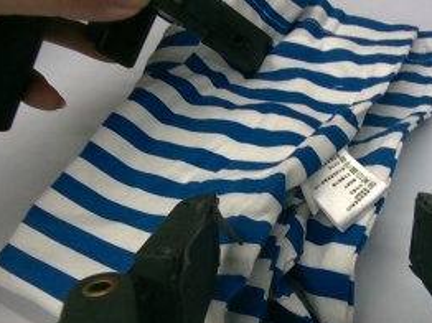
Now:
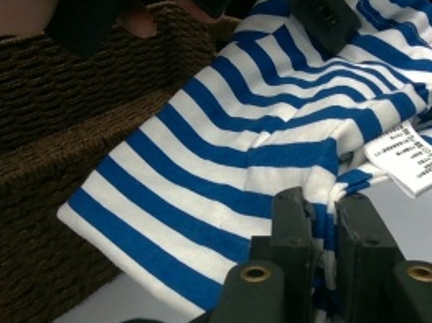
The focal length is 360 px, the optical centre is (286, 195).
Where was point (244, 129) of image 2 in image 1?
moved
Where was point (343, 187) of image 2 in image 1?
moved
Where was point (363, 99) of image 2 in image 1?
moved
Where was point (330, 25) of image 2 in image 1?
moved
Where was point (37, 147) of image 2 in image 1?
out of view
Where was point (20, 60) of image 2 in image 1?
out of view
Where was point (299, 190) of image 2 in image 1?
moved
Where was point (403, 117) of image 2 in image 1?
moved
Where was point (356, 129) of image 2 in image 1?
moved
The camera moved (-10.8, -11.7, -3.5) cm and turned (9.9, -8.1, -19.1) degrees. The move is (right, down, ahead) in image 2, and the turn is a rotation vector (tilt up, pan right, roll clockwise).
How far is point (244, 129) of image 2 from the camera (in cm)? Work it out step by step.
Same point in image 1: it moved, so can't triangulate
Depth by eye ≈ 17.5 cm
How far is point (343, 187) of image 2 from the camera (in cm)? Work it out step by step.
Same point in image 1: it moved, so can't triangulate
Depth by eye ≈ 11.4 cm
